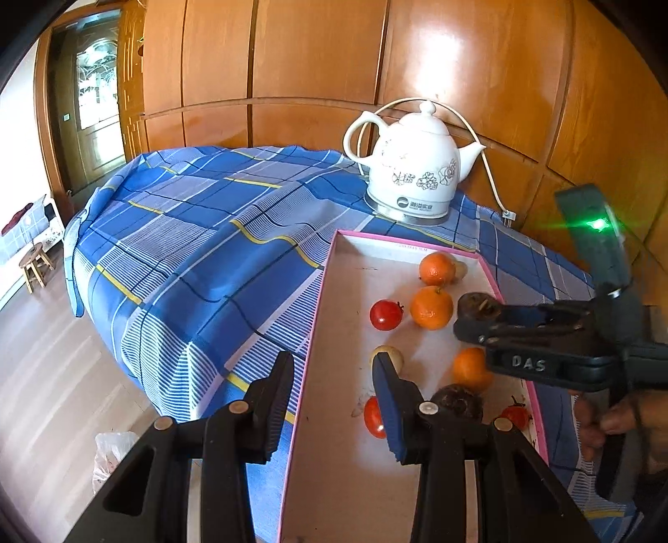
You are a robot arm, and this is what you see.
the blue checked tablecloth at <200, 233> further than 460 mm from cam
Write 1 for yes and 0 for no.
0

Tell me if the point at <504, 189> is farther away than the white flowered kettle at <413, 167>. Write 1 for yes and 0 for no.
1

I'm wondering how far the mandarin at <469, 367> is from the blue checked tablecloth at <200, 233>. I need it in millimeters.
Around 359 mm

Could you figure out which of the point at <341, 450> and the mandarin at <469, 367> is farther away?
The mandarin at <469, 367>

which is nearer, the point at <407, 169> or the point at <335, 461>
The point at <335, 461>

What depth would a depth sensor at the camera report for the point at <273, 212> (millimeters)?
Around 351 mm

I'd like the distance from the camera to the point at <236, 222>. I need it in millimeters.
Around 307 mm

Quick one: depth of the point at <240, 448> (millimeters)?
Around 61 mm

